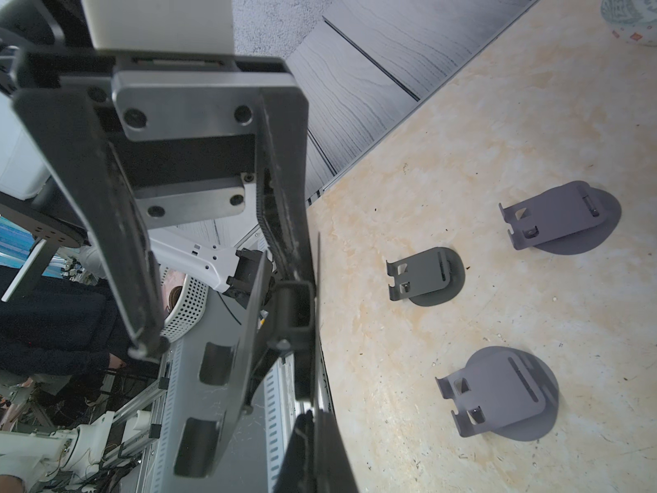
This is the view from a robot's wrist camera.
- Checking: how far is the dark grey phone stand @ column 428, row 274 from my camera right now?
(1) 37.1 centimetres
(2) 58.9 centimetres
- (1)
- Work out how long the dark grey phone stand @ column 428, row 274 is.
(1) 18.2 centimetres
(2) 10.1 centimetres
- (2)
